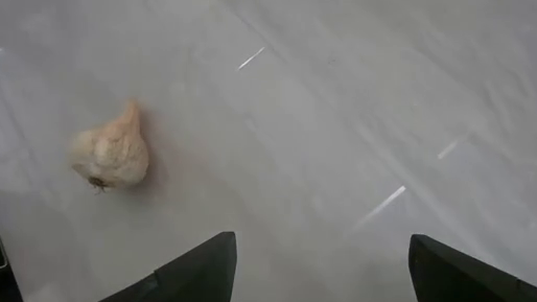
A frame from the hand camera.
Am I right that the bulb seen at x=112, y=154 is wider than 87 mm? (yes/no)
No.
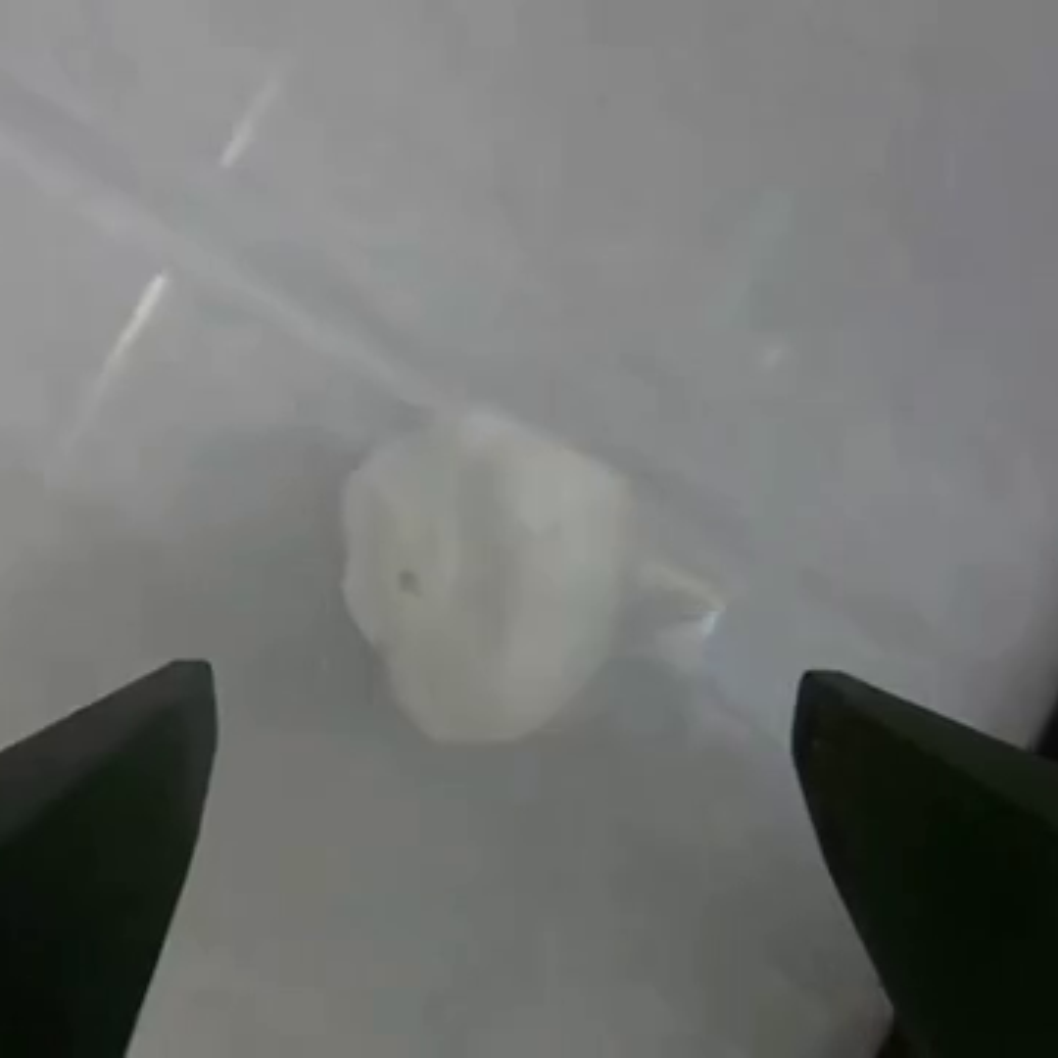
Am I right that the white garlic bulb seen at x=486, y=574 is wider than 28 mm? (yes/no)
Yes.
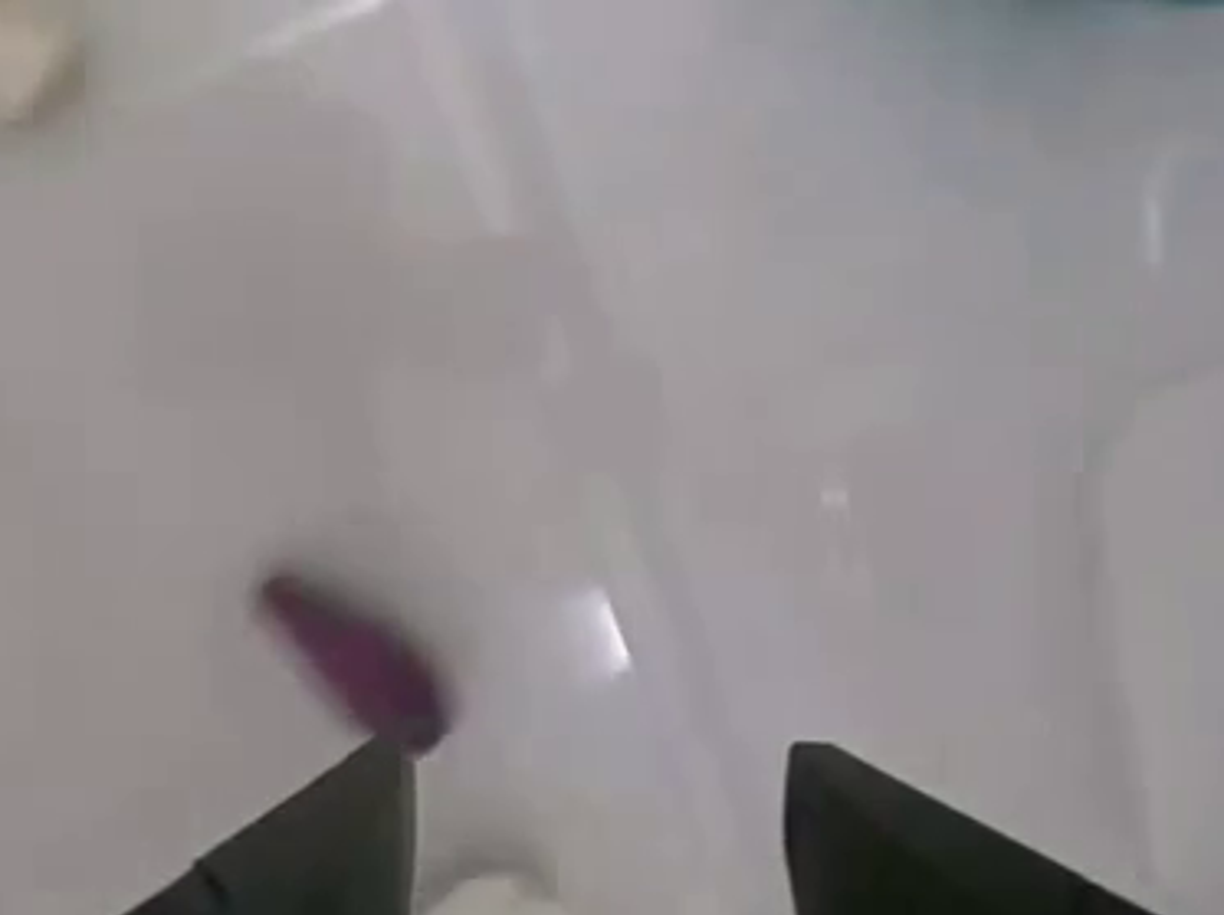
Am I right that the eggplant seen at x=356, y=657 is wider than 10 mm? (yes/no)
Yes.
